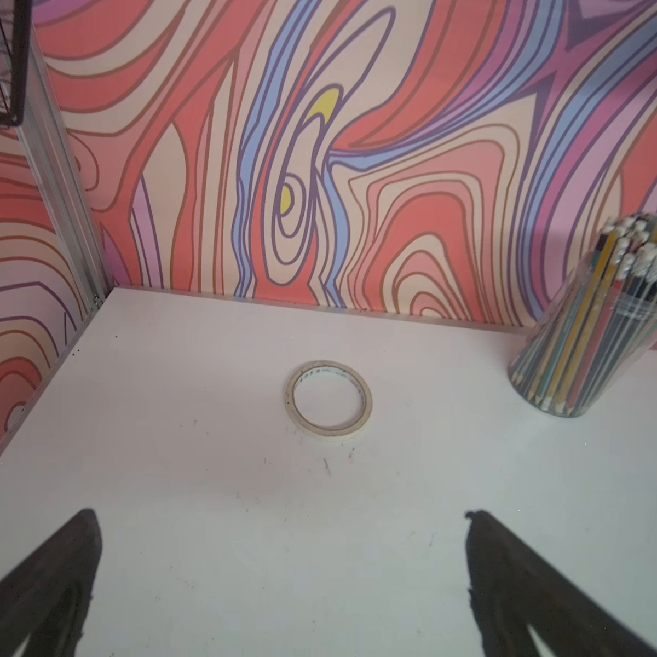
1. how far to the tape roll seen at (326,432) from the fingertips
I need it in mm. No need to be exact.
About 273 millimeters
